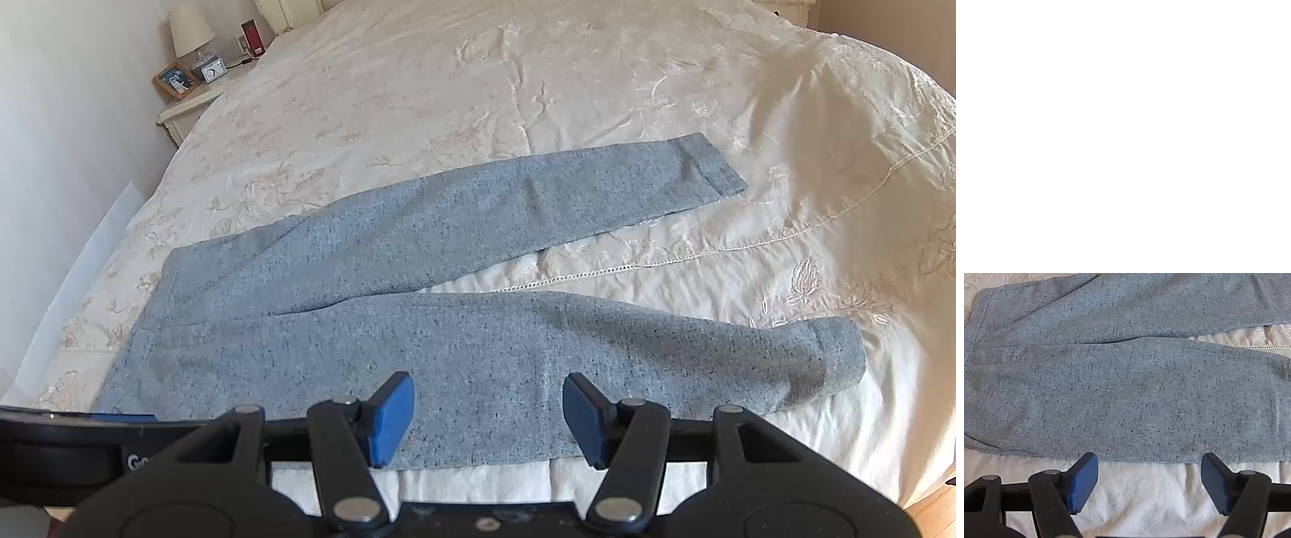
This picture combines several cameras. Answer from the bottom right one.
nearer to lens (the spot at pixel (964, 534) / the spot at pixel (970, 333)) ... The spot at pixel (964, 534).
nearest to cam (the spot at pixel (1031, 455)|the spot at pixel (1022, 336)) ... The spot at pixel (1031, 455).
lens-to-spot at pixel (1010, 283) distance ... 574mm.
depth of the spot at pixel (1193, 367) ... 430mm.
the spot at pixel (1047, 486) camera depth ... 93mm.
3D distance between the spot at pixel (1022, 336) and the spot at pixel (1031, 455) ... 221mm.
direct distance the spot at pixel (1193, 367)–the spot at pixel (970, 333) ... 452mm.
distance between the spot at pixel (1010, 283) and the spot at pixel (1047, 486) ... 623mm.
